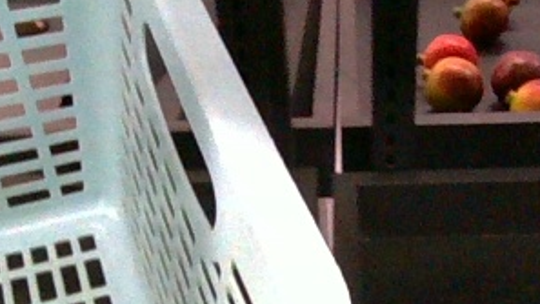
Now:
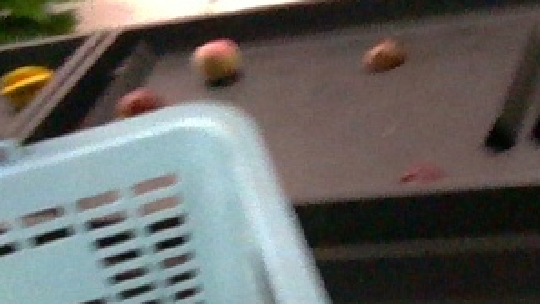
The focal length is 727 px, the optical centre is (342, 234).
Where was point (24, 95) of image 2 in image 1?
out of view
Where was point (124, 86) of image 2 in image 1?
out of view
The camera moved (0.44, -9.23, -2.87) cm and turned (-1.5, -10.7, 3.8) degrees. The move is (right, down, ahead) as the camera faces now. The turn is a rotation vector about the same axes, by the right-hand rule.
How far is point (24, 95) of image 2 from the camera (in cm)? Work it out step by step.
Match in image 1: out of view, so can't triangulate
Estimated depth ≈ 144.8 cm
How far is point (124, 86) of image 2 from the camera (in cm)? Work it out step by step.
Match in image 1: out of view, so can't triangulate
Estimated depth ≈ 140.1 cm
